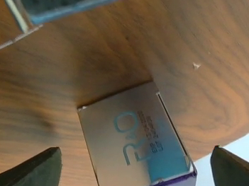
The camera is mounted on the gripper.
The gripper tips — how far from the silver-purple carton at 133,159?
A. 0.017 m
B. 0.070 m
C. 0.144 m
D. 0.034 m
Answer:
D.
